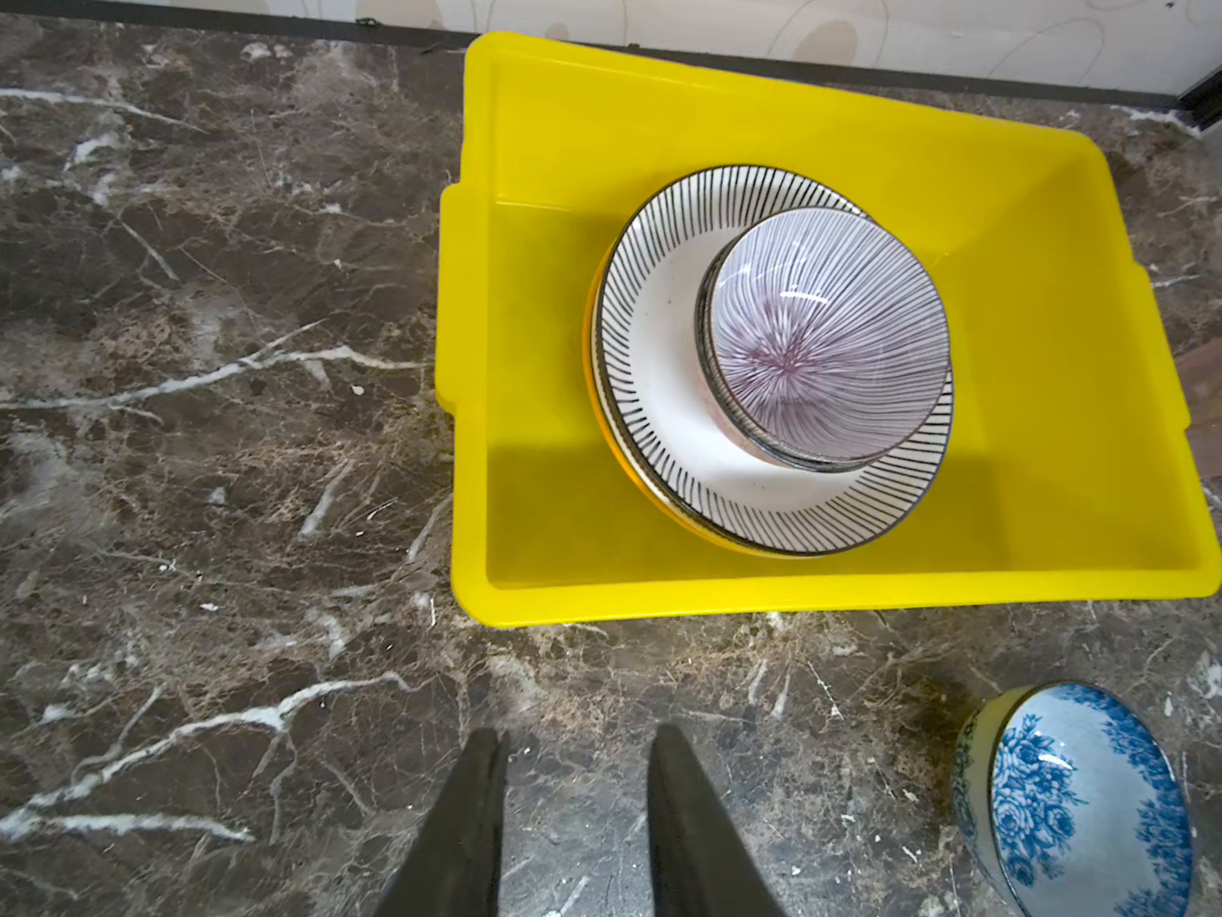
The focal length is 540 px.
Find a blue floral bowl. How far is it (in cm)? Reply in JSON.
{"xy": [1070, 804], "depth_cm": 30.5}
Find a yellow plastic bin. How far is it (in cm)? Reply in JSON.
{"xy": [1065, 506], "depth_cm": 31.8}
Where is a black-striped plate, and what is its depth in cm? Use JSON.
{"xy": [770, 509], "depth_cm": 28.5}
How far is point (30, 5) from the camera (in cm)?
31.8
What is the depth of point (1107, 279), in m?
0.300
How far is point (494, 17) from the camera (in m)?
0.386
